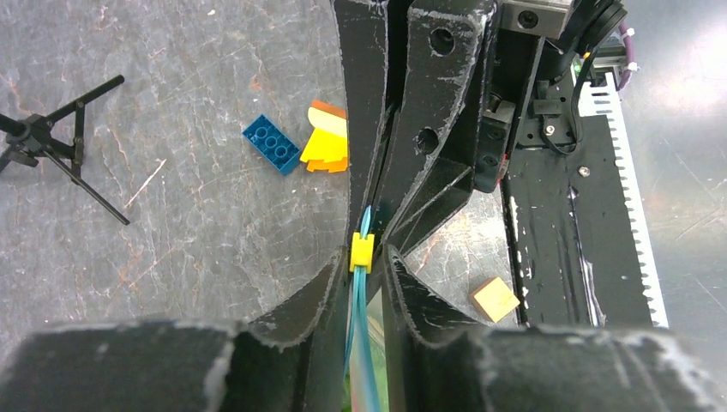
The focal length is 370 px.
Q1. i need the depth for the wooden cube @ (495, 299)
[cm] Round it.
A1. 33 cm

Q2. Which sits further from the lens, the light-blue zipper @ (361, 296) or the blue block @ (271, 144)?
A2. the blue block

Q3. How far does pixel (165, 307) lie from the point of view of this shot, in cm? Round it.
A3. 38 cm

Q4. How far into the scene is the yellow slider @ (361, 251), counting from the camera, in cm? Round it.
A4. 14 cm

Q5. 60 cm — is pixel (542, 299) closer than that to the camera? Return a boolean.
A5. true

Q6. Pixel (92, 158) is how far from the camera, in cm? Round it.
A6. 43 cm

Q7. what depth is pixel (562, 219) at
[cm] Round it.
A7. 37 cm

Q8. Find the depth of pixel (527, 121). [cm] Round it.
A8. 39 cm

